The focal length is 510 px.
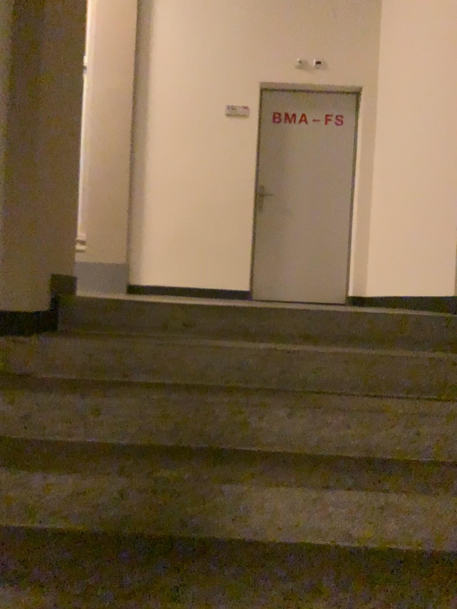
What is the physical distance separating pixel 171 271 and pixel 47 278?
2.58 meters

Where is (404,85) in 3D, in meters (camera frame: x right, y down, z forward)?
(1.34, -1.60, 3.86)

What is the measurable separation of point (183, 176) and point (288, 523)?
3.81 meters

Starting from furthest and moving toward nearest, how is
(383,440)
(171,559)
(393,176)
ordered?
(393,176)
(383,440)
(171,559)

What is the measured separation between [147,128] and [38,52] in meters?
2.75

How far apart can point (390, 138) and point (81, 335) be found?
314 cm

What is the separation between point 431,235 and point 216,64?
2.69 meters

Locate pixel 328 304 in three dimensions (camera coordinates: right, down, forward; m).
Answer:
(0.52, 0.03, 2.62)

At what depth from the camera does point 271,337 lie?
226cm

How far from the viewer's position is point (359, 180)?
4852 mm

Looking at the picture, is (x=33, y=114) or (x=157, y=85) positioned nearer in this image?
(x=33, y=114)

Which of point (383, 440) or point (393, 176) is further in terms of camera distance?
point (393, 176)

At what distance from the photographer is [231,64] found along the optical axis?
4750mm

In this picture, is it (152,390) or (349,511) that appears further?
(152,390)

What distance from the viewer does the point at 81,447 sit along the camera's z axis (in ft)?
5.34

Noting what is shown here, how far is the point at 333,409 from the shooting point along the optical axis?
1.75 metres

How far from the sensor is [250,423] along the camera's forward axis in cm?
171

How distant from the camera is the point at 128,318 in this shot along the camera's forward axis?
2.35 metres

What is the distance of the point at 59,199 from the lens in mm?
2197

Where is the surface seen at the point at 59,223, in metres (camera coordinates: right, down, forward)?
(-0.73, -0.32, 2.21)

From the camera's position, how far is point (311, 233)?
4.86 m

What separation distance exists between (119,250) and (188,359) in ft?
9.45

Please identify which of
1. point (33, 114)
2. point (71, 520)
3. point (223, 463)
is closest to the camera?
point (71, 520)
